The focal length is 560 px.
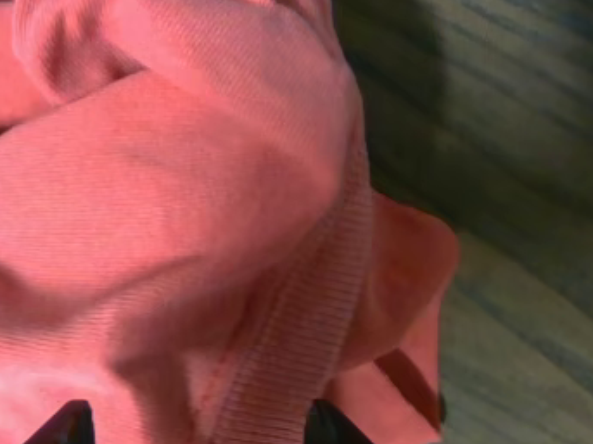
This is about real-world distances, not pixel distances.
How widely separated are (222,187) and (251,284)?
2.3 centimetres

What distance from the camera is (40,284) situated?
13.4cm

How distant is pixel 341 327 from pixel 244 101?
2.18 inches

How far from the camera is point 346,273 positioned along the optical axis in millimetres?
132

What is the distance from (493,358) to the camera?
15.8cm

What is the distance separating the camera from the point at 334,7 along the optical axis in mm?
158

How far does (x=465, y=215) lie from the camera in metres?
0.158

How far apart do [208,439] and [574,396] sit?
9.9 centimetres

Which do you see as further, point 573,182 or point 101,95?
point 573,182

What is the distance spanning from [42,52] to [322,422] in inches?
4.26

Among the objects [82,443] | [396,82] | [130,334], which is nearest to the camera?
[82,443]

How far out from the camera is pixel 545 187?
15.8 cm

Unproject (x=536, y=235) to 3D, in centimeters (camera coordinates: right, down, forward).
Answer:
(6.1, 0.4, 15.8)

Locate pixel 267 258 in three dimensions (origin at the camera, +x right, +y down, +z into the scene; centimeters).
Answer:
(-0.7, 0.8, 12.9)

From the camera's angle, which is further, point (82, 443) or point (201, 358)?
point (201, 358)

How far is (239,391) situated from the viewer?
0.399 feet

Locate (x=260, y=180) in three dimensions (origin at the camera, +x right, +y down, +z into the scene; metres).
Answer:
(-0.009, -0.009, 0.126)

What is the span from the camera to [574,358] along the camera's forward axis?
0.159m

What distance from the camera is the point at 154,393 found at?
12.2 cm

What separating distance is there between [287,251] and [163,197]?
0.102ft

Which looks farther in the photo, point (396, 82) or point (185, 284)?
point (396, 82)

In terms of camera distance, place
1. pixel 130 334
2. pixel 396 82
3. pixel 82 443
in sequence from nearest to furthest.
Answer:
pixel 82 443, pixel 130 334, pixel 396 82

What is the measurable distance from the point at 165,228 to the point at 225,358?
3.3 cm
